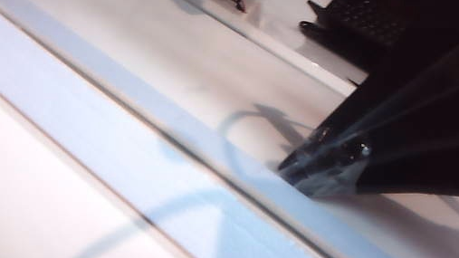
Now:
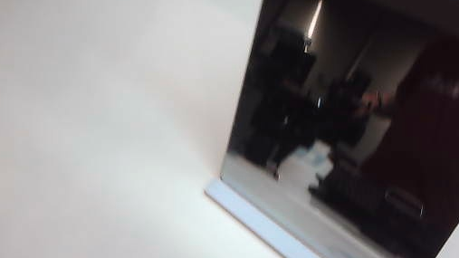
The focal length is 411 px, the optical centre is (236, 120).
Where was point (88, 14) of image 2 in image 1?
out of view
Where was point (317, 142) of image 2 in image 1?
out of view
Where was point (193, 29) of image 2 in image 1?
out of view
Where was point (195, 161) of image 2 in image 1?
out of view
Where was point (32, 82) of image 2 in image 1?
out of view
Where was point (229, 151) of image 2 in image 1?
out of view
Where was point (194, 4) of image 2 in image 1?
out of view
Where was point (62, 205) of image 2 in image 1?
out of view
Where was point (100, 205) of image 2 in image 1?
out of view
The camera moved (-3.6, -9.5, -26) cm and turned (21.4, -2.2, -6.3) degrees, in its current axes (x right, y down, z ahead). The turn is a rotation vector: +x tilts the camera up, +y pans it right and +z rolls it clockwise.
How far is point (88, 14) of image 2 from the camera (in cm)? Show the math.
In image 1: out of view, so can't triangulate
Depth by eye ~ 58.2 cm
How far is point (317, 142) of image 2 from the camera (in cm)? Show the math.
In image 1: out of view, so can't triangulate
Depth by eye ~ 32.7 cm
